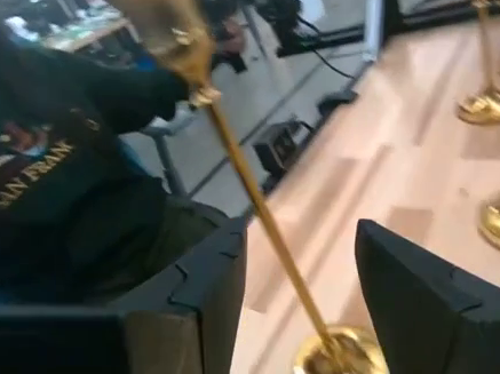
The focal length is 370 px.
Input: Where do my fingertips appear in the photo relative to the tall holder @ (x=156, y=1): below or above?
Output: below
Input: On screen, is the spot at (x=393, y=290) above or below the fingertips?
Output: below
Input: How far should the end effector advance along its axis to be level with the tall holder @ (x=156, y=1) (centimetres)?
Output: 2.5 centimetres
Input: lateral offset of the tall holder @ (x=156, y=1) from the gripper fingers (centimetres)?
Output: left by 4.4 centimetres
